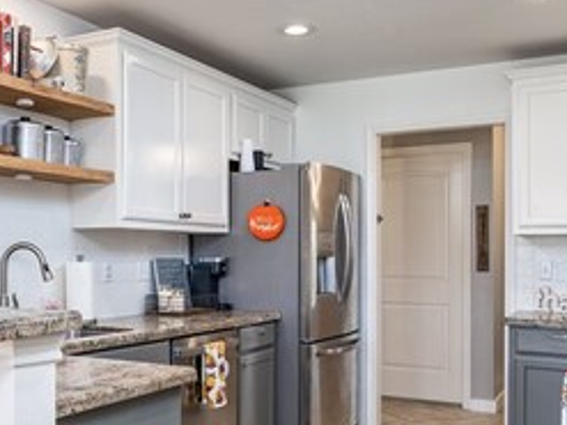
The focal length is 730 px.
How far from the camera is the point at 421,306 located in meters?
6.22

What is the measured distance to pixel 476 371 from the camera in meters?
5.95

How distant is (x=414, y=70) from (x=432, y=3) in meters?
1.30

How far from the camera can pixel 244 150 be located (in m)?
4.57

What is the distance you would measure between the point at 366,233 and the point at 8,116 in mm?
2592

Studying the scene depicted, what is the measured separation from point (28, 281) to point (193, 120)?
4.37 ft

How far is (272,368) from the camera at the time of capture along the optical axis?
14.0 feet

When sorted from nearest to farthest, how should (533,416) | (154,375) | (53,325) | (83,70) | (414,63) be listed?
(53,325) → (154,375) → (83,70) → (533,416) → (414,63)

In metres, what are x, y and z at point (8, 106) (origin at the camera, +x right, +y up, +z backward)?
(-1.26, 0.48, -3.24)

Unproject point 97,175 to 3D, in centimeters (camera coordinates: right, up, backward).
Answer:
(-89, 17, -339)

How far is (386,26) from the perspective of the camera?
400 cm

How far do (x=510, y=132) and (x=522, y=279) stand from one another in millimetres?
913

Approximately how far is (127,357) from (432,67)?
2.89 meters

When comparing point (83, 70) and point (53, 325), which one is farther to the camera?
point (83, 70)

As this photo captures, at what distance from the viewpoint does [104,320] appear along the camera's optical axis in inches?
146

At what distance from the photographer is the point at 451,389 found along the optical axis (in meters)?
6.05

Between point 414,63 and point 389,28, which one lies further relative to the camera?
point 414,63

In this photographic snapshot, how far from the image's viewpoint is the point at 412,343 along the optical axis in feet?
20.4

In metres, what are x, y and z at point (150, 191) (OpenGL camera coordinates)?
(-0.69, 0.10, -3.72)

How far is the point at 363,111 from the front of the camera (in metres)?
5.14

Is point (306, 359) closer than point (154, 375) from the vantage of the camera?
No

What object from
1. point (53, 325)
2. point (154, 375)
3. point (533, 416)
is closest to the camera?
point (53, 325)

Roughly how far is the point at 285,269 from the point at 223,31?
140 centimetres
